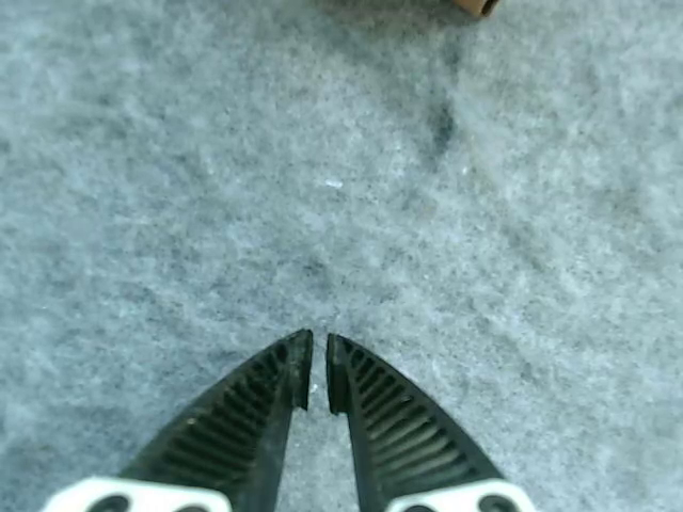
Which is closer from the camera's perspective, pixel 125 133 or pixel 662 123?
pixel 125 133

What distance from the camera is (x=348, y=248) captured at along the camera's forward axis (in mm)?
136

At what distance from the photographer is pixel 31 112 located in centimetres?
12.7

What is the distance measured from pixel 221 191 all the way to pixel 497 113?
0.279ft

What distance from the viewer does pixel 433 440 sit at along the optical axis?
0.088 m

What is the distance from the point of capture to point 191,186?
0.131 metres

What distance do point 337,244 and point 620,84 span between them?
104mm

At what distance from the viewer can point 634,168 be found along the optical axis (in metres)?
0.151

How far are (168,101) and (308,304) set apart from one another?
6.8 centimetres

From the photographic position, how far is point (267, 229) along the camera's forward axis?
0.133 meters

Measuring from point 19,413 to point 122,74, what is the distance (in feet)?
0.301

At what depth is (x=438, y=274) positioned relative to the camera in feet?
0.454

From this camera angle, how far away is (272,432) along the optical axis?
9.0 centimetres

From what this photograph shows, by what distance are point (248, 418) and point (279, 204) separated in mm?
62

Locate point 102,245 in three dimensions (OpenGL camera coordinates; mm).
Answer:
(-65, 3, -126)

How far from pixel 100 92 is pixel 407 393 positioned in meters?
0.111

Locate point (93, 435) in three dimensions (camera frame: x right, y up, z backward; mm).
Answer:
(-66, -45, -122)

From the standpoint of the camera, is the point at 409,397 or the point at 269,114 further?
the point at 269,114

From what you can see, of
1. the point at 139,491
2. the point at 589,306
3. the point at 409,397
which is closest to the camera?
the point at 139,491

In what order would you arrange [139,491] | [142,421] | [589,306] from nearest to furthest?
[139,491], [142,421], [589,306]

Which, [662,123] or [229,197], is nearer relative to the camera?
[229,197]

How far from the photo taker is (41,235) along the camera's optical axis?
0.124m

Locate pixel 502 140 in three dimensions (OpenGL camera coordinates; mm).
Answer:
(45, 35, -145)
